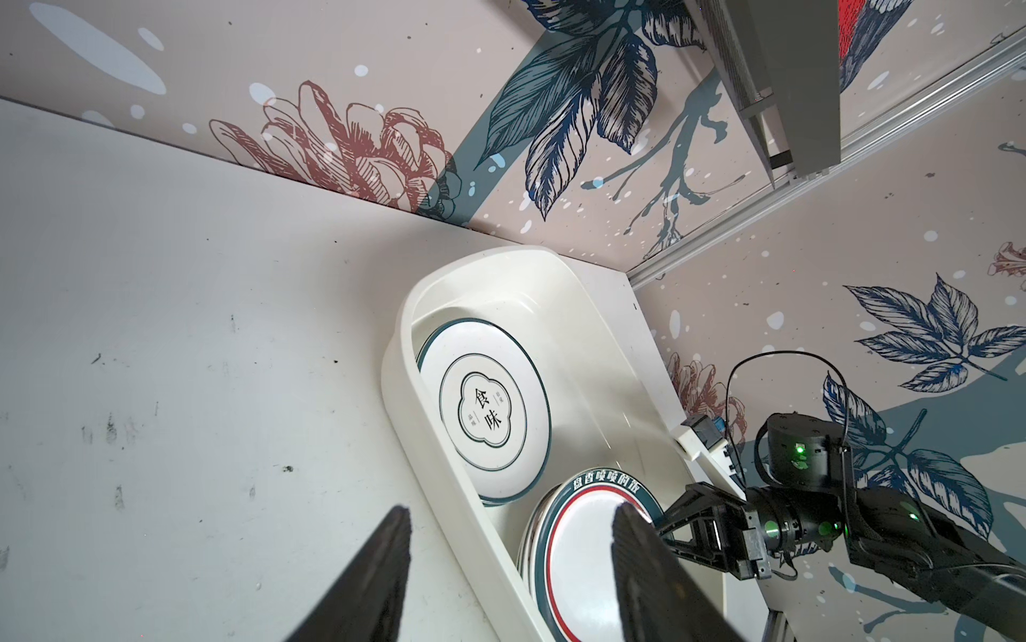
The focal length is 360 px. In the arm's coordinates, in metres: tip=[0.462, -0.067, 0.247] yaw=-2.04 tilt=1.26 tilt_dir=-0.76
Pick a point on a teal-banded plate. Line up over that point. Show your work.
Teal-banded plate: pixel (479, 371)
Going straight down, the gripper lands at: (265, 585)
Offset right in the image ≈ 0.138 m
Offset up in the image ≈ 0.187 m
Image right, in the arm's axes = (cos(yaw), sin(yaw)) = (cos(-2.04), sin(-2.04)) = (-0.452, -0.892)
Image up, in the arm's axes = (-sin(yaw), cos(yaw)) = (0.892, -0.452)
Move = offset right × image right + offset up × image up = 0.138 × (-0.452, -0.892) + 0.187 × (0.892, -0.452) = (0.104, -0.208) m
New position = tip + move = (0.462, -0.067) + (0.104, -0.208) = (0.566, -0.275) m
Distance to move = √(0.104² + (-0.208)²) = 0.233 m
Already lined up (within 0.02 m)? 0.233 ≥ 0.02, so no
